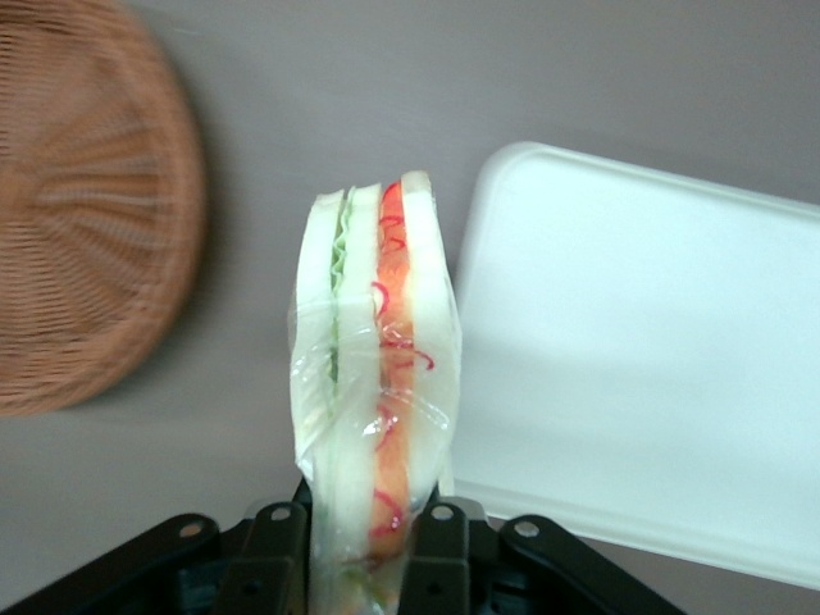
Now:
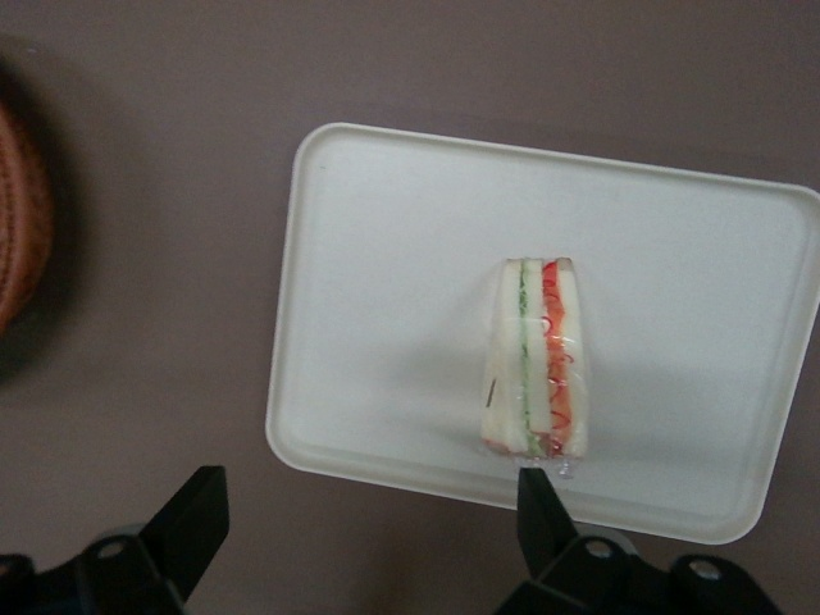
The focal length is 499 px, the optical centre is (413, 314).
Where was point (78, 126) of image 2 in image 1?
[239, 118]
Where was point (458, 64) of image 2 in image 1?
[667, 96]
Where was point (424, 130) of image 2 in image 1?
[623, 161]
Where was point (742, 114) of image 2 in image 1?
out of view
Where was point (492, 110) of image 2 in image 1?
[696, 148]
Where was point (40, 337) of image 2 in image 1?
[167, 346]
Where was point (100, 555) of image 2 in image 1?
on the gripper
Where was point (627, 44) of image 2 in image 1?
out of view
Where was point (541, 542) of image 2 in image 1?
on the gripper
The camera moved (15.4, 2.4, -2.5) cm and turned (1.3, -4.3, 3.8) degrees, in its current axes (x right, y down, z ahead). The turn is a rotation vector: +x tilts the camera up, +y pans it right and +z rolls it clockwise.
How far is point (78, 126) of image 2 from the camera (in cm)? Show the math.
In image 1: (239, 118)
Lens distortion: small
With the camera's turn undone = (239, 118) rotated by (-1.3, 4.3, -3.8) degrees = (270, 146)
Shift in x = 270 − 78 = 192 px
Pixels from centre = 270 − 413 = -143 px
Depth = (focal length × move right − pixels from centre × move ahead) / shift = (499 × 15.4 − (-143) × (-2.5)) / 192 = (7684.6 − 357.5) / 192 = 7327.1 / 192 = 38.2 cm
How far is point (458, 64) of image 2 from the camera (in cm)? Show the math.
In image 1: (667, 96)
Lens distortion: small
With the camera's turn undone = (667, 96) rotated by (-1.3, 4.3, -3.8) degrees = (698, 83)
Shift in x = 698 − 458 = 240 px
Pixels from centre = 698 − 413 = 285 px
Depth = (focal length × move right − pixels from centre × move ahead) / shift = (499 × 15.4 − 285 × (-2.5)) / 240 = (7684.6 − (-712.5)) / 240 = 8397.1 / 240 = 35.0 cm
